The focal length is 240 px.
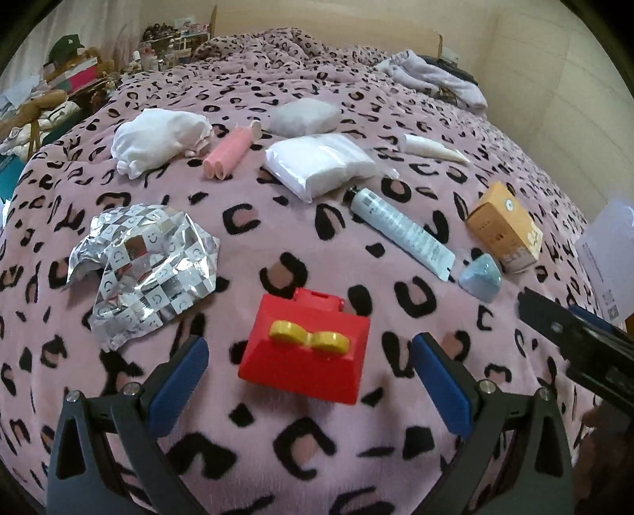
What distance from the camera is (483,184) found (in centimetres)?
26.0

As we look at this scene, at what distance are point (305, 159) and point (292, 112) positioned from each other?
0.402 ft

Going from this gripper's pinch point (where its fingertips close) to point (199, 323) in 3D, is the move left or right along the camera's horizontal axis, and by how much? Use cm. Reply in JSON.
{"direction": "left", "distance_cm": 6.9}

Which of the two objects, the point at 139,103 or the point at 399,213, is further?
the point at 139,103

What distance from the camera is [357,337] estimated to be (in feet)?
0.306

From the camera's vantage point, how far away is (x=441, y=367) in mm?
79

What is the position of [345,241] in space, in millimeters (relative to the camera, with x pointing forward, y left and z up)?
(185, -27, 18)

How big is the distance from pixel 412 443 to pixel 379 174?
235 mm

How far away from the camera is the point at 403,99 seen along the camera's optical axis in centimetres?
48.5

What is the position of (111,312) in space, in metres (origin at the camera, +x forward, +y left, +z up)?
(0.105, 0.116, -0.028)

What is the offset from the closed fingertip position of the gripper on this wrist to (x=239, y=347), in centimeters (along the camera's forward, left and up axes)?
(0.2, 4.1, -1.3)

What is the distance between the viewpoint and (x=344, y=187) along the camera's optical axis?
0.716ft

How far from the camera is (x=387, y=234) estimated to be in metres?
0.193

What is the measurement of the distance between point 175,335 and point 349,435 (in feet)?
0.387

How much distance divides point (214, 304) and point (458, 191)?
27.6 cm

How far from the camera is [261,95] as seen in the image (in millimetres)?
369

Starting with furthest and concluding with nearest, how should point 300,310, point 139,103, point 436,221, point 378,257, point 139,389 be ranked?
point 139,103
point 436,221
point 378,257
point 300,310
point 139,389

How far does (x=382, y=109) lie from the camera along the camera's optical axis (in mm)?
385

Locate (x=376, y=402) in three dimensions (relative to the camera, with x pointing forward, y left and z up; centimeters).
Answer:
(12.1, -3.8, -7.9)

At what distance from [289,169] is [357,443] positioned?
7.64 inches

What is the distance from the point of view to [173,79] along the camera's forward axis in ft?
1.543

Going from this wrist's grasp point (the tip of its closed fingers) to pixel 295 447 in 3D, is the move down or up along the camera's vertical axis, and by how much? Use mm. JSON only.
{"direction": "down", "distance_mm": 62}

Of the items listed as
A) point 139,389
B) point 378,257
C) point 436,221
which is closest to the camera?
point 139,389

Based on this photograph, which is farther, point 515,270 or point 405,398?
point 515,270

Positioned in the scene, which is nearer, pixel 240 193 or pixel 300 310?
pixel 300 310

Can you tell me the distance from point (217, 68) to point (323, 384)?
87.9 cm

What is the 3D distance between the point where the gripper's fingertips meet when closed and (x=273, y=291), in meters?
0.040
